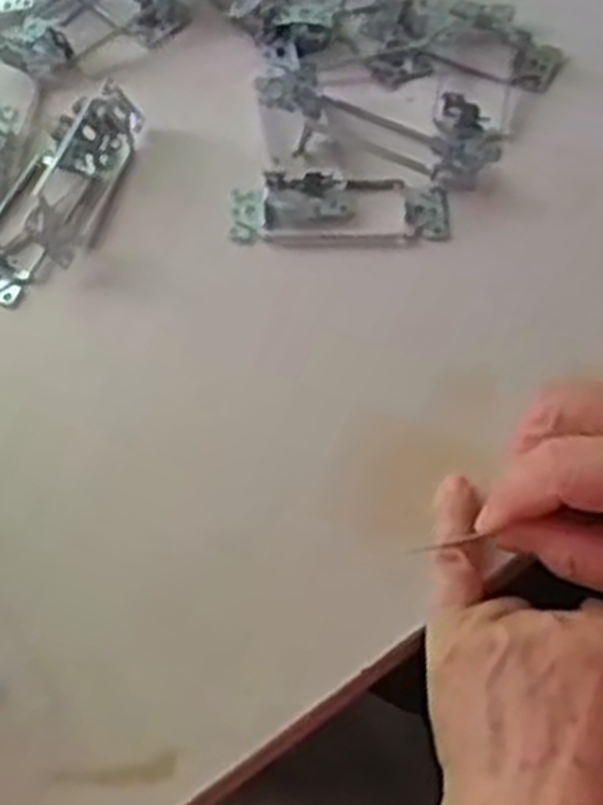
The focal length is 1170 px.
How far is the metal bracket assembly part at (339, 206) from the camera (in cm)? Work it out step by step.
Endpoints: (230, 206), (448, 206)
Physical size ~ 10.8 cm
Size in the image = 448 - 230 = 218 px
Distance from the camera = focal length * physical size / size in the image = 1170 * 10.8 / 218 = 58.0 cm
